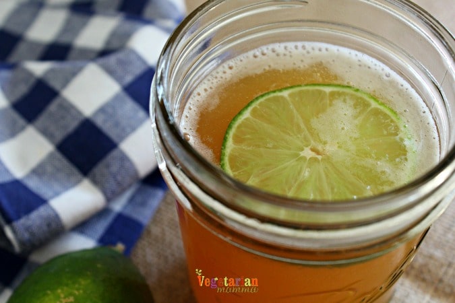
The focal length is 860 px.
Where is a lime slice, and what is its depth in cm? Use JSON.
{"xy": [319, 143], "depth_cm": 21.9}
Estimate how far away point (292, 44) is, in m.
0.248
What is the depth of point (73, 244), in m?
0.297
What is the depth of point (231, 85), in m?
0.238
